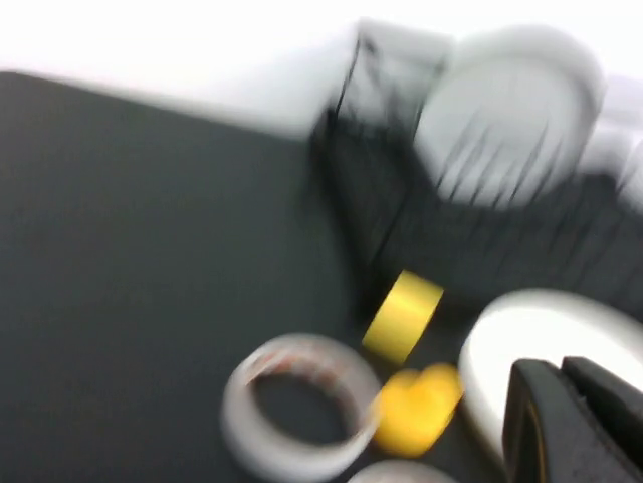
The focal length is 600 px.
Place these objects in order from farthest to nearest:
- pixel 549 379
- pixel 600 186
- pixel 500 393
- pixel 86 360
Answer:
pixel 600 186, pixel 500 393, pixel 86 360, pixel 549 379

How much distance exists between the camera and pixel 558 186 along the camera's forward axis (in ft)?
2.306

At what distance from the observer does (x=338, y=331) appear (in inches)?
18.65

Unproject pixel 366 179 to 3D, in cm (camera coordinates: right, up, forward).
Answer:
(5.1, 7.4, 63.4)

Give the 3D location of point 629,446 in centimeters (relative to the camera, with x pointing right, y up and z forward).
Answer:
(4.4, -2.8, 8.6)

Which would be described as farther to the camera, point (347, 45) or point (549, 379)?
point (347, 45)

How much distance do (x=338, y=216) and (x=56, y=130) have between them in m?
0.275

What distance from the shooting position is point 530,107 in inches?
23.77

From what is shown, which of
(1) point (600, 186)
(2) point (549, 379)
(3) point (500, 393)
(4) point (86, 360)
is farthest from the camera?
(1) point (600, 186)

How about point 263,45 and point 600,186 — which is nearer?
point 263,45

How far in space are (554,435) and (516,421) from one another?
0.079ft

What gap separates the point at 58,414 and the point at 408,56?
0.514 metres

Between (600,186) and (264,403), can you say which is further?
(600,186)

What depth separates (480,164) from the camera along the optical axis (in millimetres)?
635

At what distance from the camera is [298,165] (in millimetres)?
647

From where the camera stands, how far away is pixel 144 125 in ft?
2.036

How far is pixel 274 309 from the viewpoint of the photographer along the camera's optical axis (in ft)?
1.557

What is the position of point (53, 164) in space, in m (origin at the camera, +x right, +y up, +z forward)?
(-0.229, 0.074, 0.531)

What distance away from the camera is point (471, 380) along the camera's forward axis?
1.522 ft

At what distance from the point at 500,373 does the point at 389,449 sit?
0.128m

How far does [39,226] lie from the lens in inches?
18.53

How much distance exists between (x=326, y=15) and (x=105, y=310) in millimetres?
389

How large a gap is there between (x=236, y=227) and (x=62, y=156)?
167mm
